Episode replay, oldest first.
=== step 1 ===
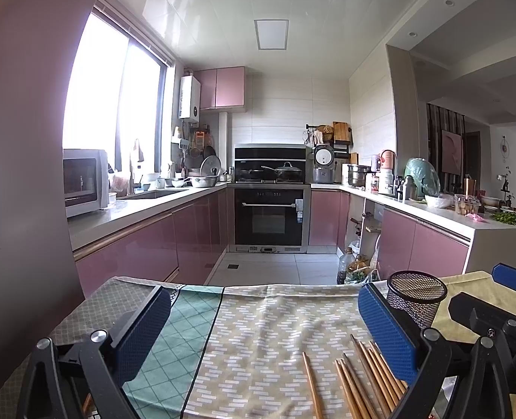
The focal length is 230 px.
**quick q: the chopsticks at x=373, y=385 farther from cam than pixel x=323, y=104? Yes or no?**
no

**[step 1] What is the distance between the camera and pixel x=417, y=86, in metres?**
2.32

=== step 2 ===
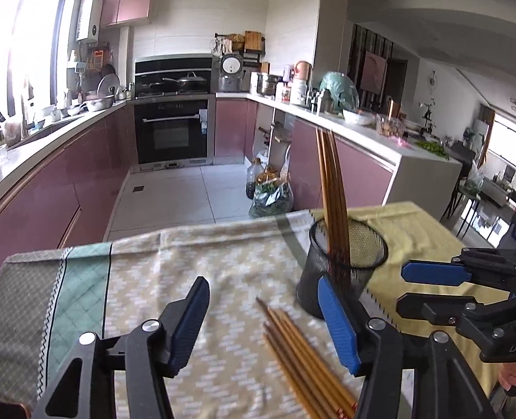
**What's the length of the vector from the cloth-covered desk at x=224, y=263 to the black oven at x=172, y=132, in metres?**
2.23

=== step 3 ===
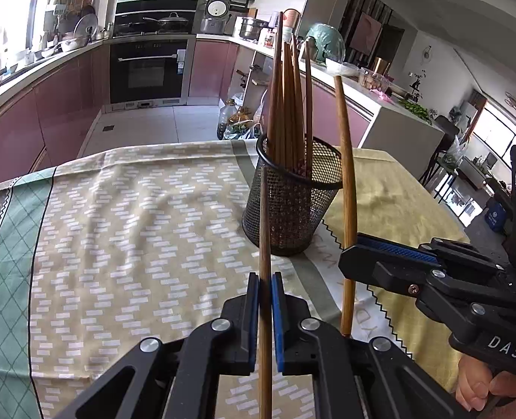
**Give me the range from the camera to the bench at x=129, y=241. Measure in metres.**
0.20

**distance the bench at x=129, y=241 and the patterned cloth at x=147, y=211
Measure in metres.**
0.04

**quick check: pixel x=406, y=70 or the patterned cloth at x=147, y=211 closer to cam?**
patterned cloth at x=147, y=211

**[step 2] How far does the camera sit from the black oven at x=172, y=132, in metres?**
2.19

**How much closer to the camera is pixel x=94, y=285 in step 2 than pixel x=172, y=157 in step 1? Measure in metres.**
2.12

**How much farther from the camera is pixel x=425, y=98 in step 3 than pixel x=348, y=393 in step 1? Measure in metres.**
3.41

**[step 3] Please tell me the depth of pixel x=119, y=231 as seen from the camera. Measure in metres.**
0.21

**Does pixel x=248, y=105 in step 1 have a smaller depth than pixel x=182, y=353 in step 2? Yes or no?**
no

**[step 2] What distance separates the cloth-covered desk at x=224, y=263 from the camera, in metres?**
0.32

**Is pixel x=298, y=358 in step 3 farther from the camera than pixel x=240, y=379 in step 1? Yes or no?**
no

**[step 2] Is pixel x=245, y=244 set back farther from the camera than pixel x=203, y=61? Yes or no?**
no

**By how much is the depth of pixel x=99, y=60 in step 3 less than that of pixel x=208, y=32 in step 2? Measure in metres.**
0.73

